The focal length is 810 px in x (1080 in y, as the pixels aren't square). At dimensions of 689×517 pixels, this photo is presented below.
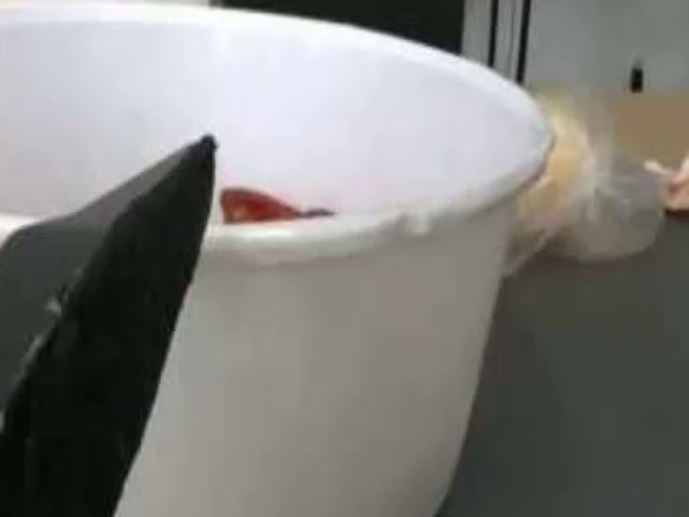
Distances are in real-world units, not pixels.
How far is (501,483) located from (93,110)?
19.7cm

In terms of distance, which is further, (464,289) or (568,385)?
(568,385)

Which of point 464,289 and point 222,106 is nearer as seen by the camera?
point 464,289

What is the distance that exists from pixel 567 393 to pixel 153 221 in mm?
238

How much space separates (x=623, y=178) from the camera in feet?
1.401

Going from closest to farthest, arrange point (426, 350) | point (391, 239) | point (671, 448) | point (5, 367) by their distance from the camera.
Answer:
point (5, 367) < point (391, 239) < point (426, 350) < point (671, 448)

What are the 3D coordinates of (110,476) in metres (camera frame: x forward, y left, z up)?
(0.102, 0.027, -0.019)

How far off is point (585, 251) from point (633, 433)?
133 millimetres

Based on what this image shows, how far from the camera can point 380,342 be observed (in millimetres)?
184

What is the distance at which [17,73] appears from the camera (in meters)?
0.323

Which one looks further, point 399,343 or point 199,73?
point 199,73

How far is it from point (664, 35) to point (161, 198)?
3.415 m

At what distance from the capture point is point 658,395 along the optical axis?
31.8 cm

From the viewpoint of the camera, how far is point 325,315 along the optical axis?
0.565 feet

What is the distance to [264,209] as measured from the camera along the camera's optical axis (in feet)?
1.120

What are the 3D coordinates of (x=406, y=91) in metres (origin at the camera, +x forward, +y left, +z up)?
(0.327, -0.026, 0.051)

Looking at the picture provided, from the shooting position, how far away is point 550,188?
0.419 metres

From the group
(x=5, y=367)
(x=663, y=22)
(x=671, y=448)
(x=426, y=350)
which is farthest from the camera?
(x=663, y=22)

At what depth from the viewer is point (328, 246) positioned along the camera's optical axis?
0.535 feet

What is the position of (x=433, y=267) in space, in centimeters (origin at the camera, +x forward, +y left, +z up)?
(18.5, -2.1, -0.1)

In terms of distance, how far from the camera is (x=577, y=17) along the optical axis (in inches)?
122.71

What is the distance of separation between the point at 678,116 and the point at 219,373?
68.4cm

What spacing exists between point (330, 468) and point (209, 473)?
2.8 centimetres
